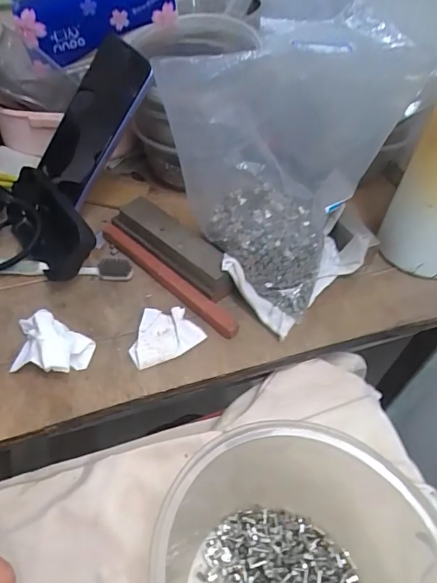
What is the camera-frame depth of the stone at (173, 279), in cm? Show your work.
Edges: (103, 223), (236, 333)
Physical span parallel to the image plane ≈ 13.8 cm
Span in pixels = sqrt((236 - 103)^2 + (333 - 223)^2) = 173 px
Focal length ≈ 460 px
Depth = focal length * physical span / span in pixels = 460 * 13.8 / 173 = 36.7 cm
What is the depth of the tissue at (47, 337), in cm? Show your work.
Edges: (21, 347), (95, 347)
Physical span parallel to the image plane ≈ 5.1 cm
Span in pixels = 95 - 21 = 74 px
Depth = focal length * physical span / span in pixels = 460 * 5.1 / 74 = 31.7 cm
